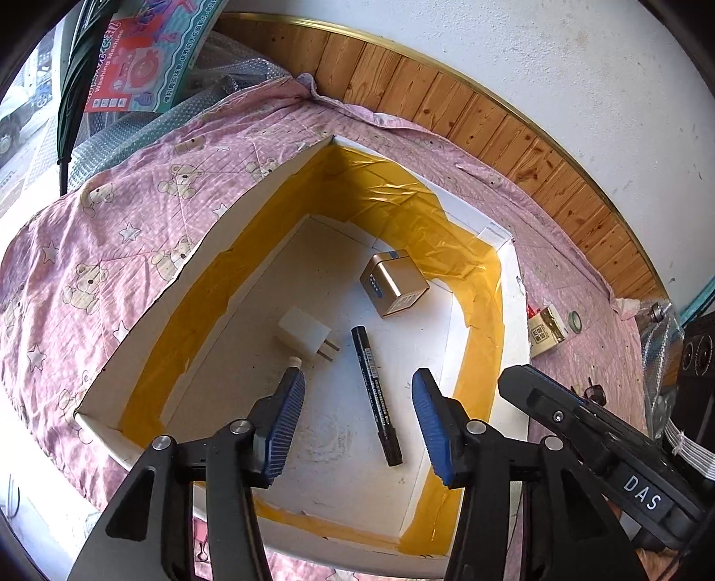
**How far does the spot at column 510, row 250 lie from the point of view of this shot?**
0.244 metres

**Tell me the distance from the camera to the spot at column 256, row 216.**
0.189 metres

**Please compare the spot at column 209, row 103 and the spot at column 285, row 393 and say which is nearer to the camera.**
the spot at column 285, row 393

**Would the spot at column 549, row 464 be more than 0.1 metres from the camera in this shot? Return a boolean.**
false

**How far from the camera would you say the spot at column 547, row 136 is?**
0.448 metres

